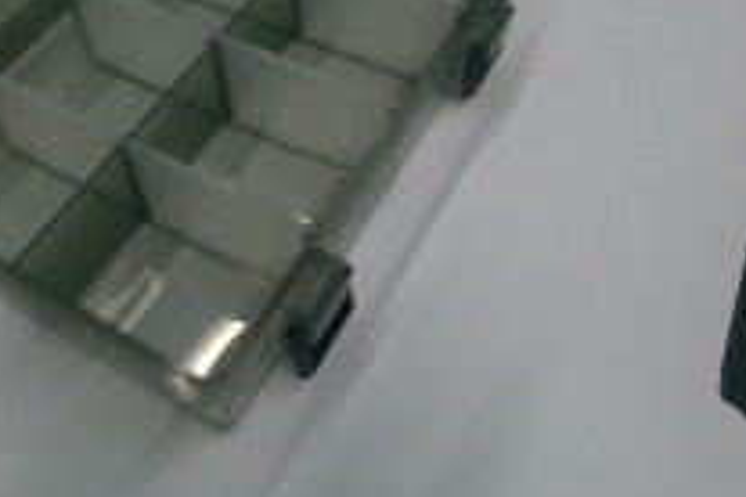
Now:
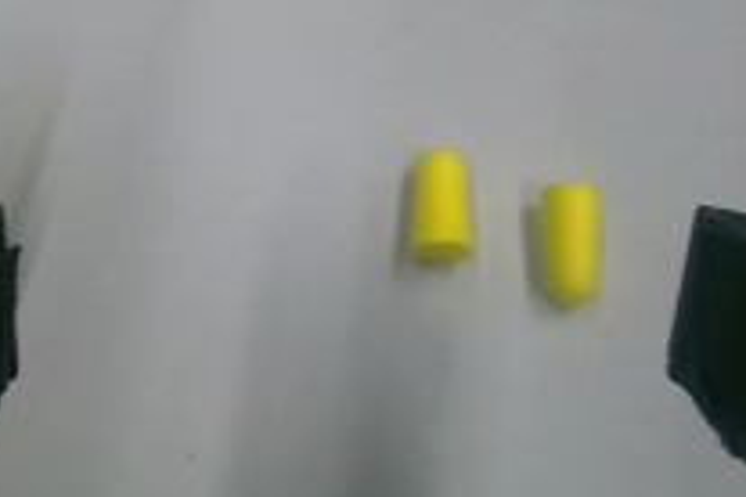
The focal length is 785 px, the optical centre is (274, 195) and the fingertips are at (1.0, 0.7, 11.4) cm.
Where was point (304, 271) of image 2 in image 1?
[691, 139]
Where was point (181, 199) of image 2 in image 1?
[619, 85]
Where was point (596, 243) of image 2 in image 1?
out of view
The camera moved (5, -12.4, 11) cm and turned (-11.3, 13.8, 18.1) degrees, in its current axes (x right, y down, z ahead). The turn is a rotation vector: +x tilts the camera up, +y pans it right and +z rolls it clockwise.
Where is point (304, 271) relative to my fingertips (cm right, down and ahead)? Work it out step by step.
Same point in image 1: (691, 139)
Lens distortion: small
Corrected for the turn = (691, 139) rotated by (11.3, -13.8, -18.1) degrees = (429, -102)
Disparity in y = -102 - 271 = -373 px
Pixels from centre = -102 - 195 = -297 px
Depth = (focal length * move down - pixels from centre * move ahead) / disparity = (785 * (-12.4) - (-297) * 11) / (-373) = (-9734 - (-3267)) / (-373) = -6467 / (-373) = 17.3 cm
Right of the camera = (x - centre x) * depth / focal length = (304 - 274) * 17.3 / 785 = 0.7 cm
Down from the camera = (y - centre y) * depth / focal length = (271 - 195) * 17.3 / 785 = 1.7 cm
From the fingertips = (right, down, depth) - fingertips = (0.7, 1.7, 17.3) - (1.0, 0.7, 11.4) = (-0.3, 1.0, 5.9) cm
Between the fingers? no
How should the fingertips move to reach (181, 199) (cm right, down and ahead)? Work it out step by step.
Same point in image 1: (619, 85)
Lens distortion: small
Corrected for the turn = (619, 85) rotated by (11.3, -13.8, -18.1) degrees = (353, -138)
Disparity in y = -138 - 199 = -337 px
Pixels from centre = -138 - 195 = -333 px
Depth = (focal length * move down - pixels from centre * move ahead) / disparity = (785 * (-12.4) - (-333) * 11) / (-337) = (-9734 - (-3663)) / (-337) = -6071 / (-337) = 18.0 cm
Right of the camera = (x - centre x) * depth / focal length = (181 - 274) * 18.0 / 785 = -2.1 cm
Down from the camera = (y - centre y) * depth / focal length = (199 - 195) * 18.0 / 785 = 0.1 cm
From the fingertips = (right, down, depth) - fingertips = (-2.1, 0.1, 18.0) - (1.0, 0.7, 11.4) = (-3.1, -0.6, 6.6) cm
Between the fingers? no
